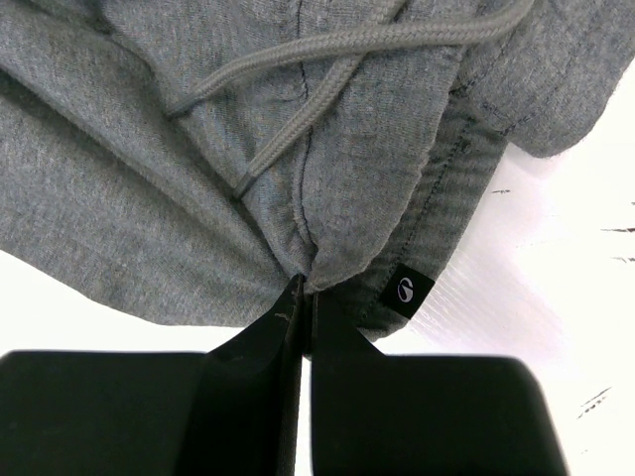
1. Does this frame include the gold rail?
nope
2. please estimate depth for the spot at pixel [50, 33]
It's roughly 12.7 cm from the lens.
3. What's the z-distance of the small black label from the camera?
14.9 cm from the camera.
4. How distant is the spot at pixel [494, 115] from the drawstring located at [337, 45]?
Close to 5.5 cm.
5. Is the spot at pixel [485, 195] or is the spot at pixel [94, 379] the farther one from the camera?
The more distant is the spot at pixel [485, 195].
